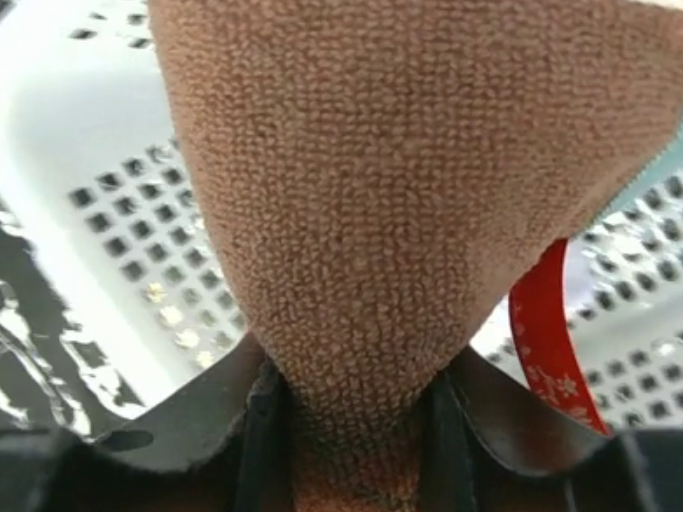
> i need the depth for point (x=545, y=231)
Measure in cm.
Close to 9.4 centimeters.
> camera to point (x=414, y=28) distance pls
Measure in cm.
Maybe 7.5 centimeters.
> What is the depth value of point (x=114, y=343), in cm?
It's 23.8 centimeters away.
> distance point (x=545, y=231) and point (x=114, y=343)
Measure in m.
0.182 meters or so.
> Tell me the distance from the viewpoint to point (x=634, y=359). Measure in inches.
About 11.1 inches.
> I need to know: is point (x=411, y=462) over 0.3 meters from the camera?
no
